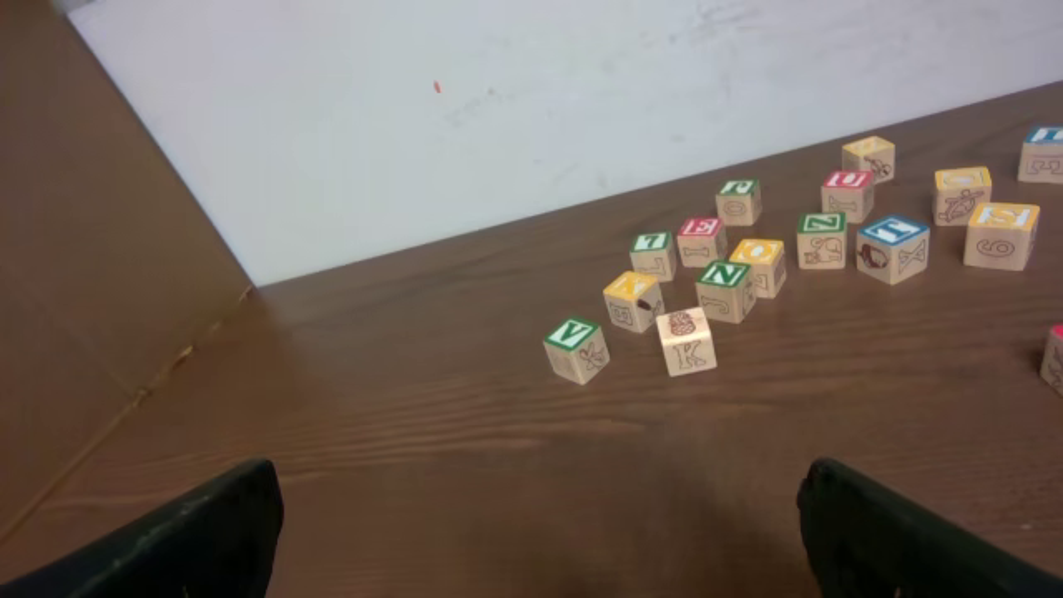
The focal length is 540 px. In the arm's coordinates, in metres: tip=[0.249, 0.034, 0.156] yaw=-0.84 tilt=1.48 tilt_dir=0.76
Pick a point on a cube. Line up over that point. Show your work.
Cube: at (1002, 225)
Going straight down, the gripper lands: below the image
Offset right in the image ≈ 0.254 m
Offset up in the image ≈ 0.234 m
Image right, in the arm's axes = (cos(yaw), sin(yaw)) = (cos(-0.84), sin(-0.84)) = (0.667, -0.745)
Image up, in the arm's axes = (-sin(yaw), cos(yaw)) = (0.745, 0.667)
Move = offset right * image right + offset up * image up = 0.254 * (0.667, -0.745) + 0.234 * (0.745, 0.667) = (0.344, -0.033) m
Goal = tip + move = (0.249, 0.034) + (0.344, -0.033) = (0.593, 0.001) m
Length of the move = sqrt(0.344^2 + (-0.033)^2) = 0.346 m
Lined up before moving (within 0.02 m)? 0.346 >= 0.02, so no
